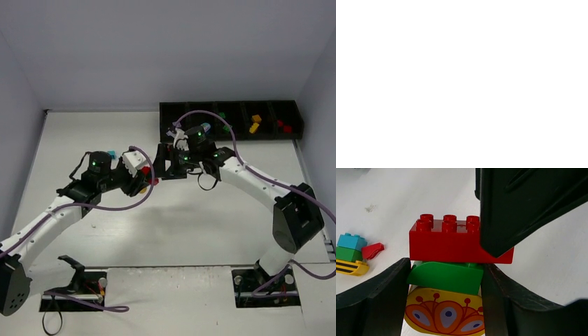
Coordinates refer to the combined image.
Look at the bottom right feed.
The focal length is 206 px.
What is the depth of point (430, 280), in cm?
12.8
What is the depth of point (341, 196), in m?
0.373
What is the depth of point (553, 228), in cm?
32.3
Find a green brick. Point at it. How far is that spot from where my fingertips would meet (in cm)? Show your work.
Where the fingertips would meet: at (443, 263), depth ~ 14.9 cm
Green brick: at (445, 278), depth ~ 12.7 cm
Forward = object depth - fingertip depth = 12.7 - 14.9 = -2.2 cm
Right of the fingertips ~ 0.2 cm
Down from the fingertips ~ 0.7 cm
Total distance = sqrt(forward**2 + right**2 + down**2) = sqrt((-2.2)**2 + 0.2**2 + 0.7**2) = 2.3 cm
